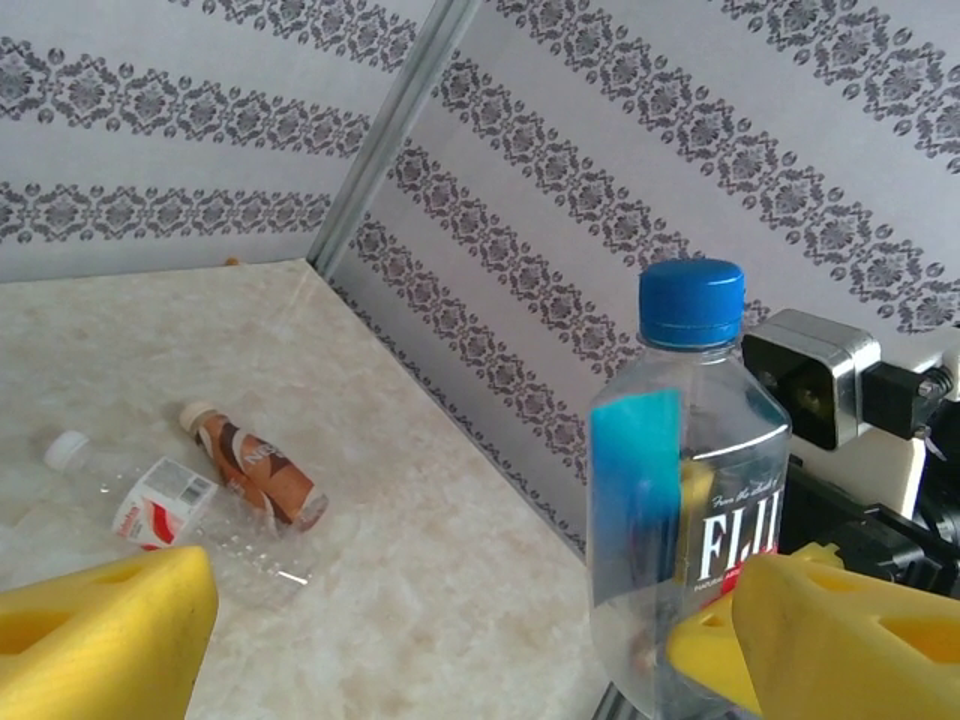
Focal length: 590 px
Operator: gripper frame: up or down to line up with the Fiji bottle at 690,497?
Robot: Down.
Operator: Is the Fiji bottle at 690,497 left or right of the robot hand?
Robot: Right.
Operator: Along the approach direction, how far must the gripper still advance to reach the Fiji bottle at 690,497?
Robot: Around 0.078 metres.
